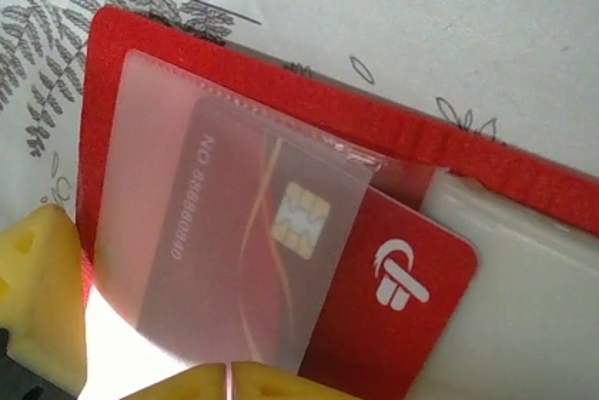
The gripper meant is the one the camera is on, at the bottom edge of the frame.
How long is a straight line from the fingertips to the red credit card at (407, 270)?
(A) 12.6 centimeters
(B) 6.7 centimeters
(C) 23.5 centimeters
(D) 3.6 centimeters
(D)
